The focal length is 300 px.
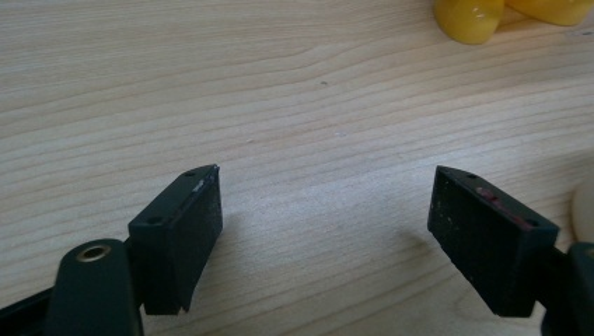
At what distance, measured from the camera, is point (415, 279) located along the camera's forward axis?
0.099 meters

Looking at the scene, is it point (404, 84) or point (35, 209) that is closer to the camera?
point (35, 209)

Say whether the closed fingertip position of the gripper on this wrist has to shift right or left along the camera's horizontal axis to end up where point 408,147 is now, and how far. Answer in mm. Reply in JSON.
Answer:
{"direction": "right", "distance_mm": 36}

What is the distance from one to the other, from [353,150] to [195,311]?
8.1 centimetres

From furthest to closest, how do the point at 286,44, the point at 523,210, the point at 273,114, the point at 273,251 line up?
the point at 286,44 > the point at 273,114 > the point at 273,251 > the point at 523,210

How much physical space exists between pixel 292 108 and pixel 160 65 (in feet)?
0.224

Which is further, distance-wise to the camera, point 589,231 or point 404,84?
point 404,84

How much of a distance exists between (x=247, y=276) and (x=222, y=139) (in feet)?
0.182

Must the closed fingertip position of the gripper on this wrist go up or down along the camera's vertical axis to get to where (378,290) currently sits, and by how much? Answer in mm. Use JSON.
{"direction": "down", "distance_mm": 33}

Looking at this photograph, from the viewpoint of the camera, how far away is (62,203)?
0.354 ft

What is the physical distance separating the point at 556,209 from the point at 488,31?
0.098 m

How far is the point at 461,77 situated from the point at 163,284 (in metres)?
0.153

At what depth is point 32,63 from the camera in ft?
0.465

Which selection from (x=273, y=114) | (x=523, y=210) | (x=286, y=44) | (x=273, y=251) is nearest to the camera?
(x=523, y=210)

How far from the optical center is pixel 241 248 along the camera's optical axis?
0.336 ft

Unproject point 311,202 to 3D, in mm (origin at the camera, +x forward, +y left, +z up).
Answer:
(111, -6, -13)

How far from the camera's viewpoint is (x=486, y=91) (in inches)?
5.63

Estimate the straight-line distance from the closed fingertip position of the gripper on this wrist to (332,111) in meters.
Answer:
0.038

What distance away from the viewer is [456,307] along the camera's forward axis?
0.311ft

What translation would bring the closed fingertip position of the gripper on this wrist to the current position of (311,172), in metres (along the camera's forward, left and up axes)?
(0.005, 0.004, 0.005)

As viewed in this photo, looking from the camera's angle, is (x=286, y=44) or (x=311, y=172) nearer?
(x=311, y=172)

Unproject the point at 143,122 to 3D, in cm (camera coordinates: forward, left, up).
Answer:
(12.7, 6.4, 1.9)

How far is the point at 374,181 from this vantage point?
117mm

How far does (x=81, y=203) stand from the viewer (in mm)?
108

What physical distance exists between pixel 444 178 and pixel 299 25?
0.389ft

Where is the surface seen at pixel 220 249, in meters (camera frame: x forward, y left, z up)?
(0.102, 0.025, -0.028)

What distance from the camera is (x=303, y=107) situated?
13.4 centimetres
